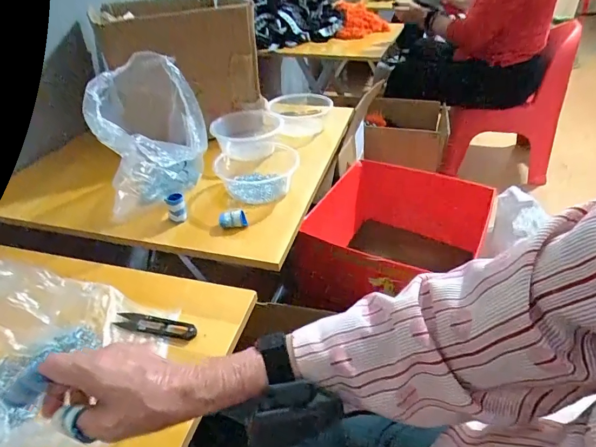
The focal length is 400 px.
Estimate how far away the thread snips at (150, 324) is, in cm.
47.1
